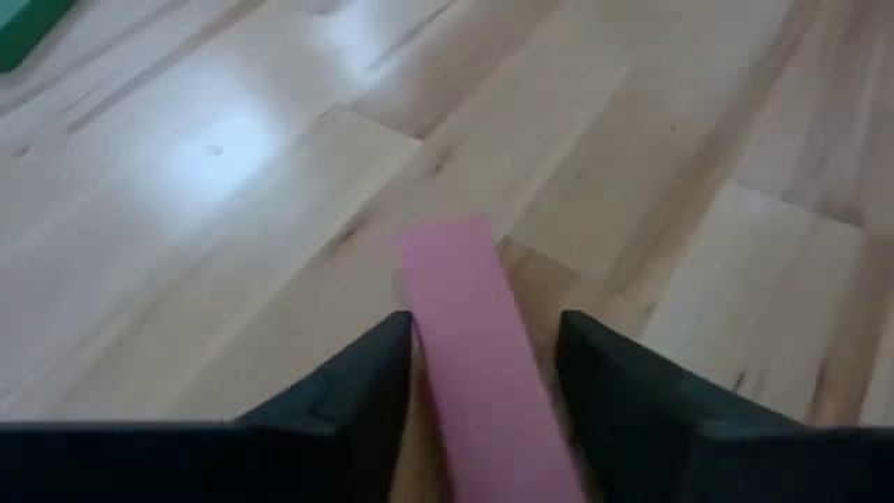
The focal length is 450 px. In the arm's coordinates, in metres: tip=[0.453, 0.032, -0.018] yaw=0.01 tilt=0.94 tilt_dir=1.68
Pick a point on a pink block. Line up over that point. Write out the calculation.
Pink block: at (482, 363)
Where the gripper would land: (491, 334)
Error right in the picture ≈ -0.001 m
Error up in the picture ≈ -0.013 m
Picture right, in the arm's axes = (cos(yaw), sin(yaw)) = (cos(0.01), sin(0.01)) = (1.000, 0.010)
Picture up, in the arm's axes = (-sin(yaw), cos(yaw)) = (-0.010, 1.000)
Move = error right · picture right + error up · picture up = -0.001 · (1.000, 0.010) + (-0.013) · (-0.010, 1.000) = (-0.001, -0.013) m
Target = tip + move = (0.453, 0.032) + (-0.001, -0.013) = (0.452, 0.019) m
Length of the move = √((-0.001)² + (-0.013)²) = 0.013 m
Lined up to begin with (within 0.02 m)? 0.013 < 0.02, so yes
